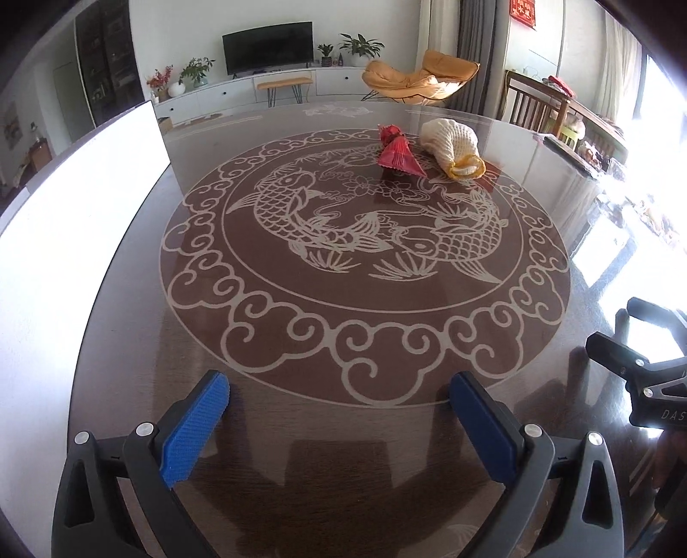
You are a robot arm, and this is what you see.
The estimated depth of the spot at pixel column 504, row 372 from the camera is 12.0 cm.
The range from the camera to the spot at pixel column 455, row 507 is 8.3 cm.
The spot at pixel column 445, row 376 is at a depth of 12.1 cm.
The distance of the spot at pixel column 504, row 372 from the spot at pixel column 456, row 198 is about 16.2 cm.
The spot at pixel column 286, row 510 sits 8.3 cm from the camera.
